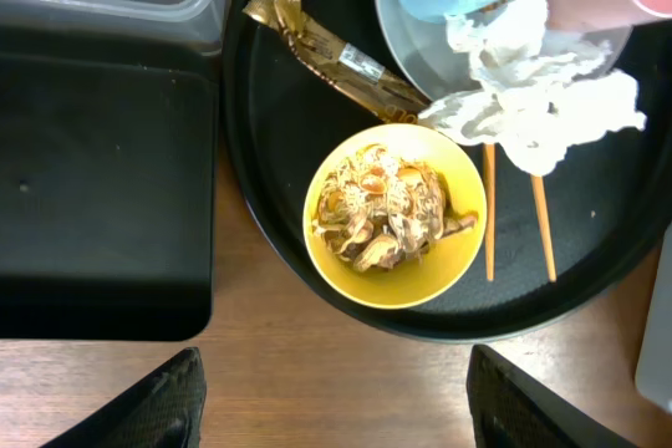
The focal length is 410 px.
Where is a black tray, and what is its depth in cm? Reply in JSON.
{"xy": [80, 116], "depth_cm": 26.7}
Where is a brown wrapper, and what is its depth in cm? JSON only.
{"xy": [331, 57], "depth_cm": 26.3}
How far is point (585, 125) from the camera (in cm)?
26.1
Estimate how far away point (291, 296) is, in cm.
31.4
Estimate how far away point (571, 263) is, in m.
0.34
